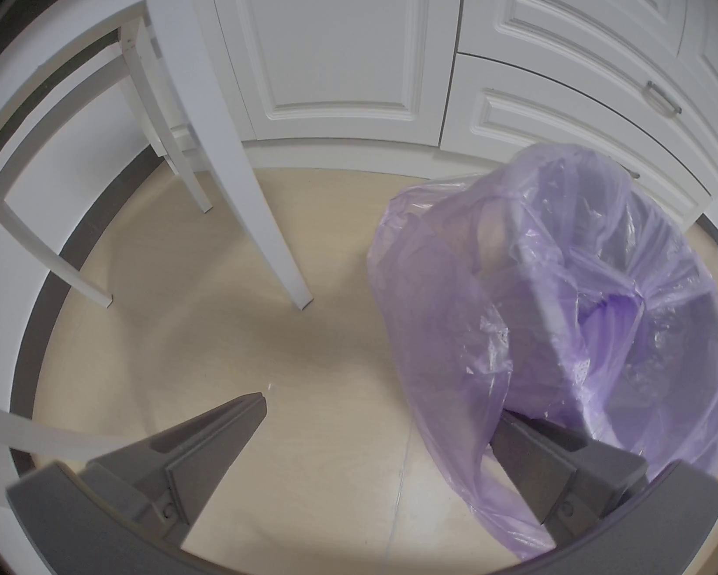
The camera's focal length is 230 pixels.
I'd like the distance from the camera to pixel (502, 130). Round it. 31 cm
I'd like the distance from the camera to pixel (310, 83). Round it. 32 cm
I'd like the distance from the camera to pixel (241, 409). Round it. 7 cm
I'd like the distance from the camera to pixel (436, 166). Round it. 43 cm
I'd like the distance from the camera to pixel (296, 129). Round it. 41 cm
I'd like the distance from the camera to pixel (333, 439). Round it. 24 cm
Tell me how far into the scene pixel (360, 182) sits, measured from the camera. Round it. 47 cm
